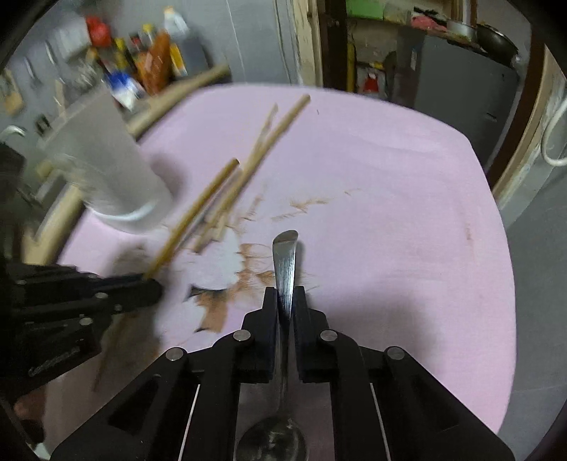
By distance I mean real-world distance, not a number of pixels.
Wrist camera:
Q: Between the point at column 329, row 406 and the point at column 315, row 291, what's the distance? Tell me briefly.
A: The distance is about 6.9 centimeters.
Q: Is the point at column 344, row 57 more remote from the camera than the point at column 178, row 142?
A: yes
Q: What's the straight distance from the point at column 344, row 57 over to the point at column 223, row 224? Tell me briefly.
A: Just about 135.7 centimeters.
